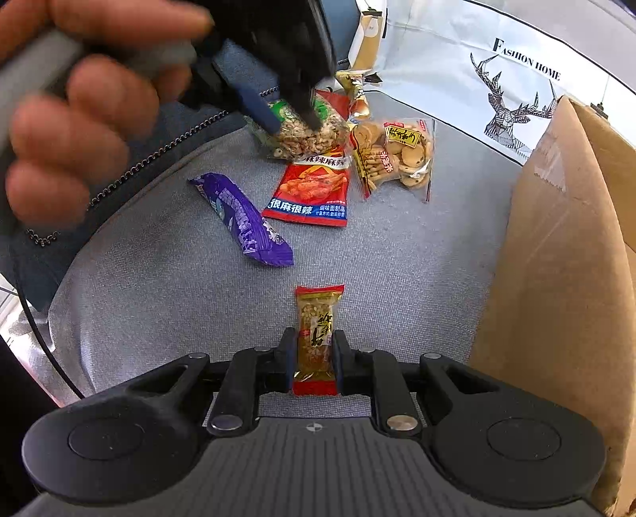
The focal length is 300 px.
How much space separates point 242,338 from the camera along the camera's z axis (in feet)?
0.56

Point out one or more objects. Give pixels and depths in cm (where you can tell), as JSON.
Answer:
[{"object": "round clear peanut bag", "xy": [300, 133]}, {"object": "small red-and-gold peanut bar", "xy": [317, 336], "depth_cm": 13.7}]

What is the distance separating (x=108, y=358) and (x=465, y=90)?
56.0cm

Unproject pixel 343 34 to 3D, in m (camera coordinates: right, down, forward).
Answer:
(0.043, -0.343, 0.340)

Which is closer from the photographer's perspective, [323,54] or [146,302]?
[323,54]

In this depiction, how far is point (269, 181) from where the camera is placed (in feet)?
0.82

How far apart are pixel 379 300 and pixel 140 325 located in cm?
15.8

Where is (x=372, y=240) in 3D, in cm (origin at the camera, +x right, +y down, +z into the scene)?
(4.3, -1.9, 21.9)

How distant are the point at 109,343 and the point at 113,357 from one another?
0.01 meters

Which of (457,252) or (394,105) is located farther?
(394,105)

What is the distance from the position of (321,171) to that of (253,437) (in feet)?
0.76

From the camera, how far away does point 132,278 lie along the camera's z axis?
0.19 metres

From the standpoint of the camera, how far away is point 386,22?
1.297 feet

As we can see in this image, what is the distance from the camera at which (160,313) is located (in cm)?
17.6

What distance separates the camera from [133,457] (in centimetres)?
4.0

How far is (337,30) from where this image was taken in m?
0.33

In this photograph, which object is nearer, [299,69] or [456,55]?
[299,69]

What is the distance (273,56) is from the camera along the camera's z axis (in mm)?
128
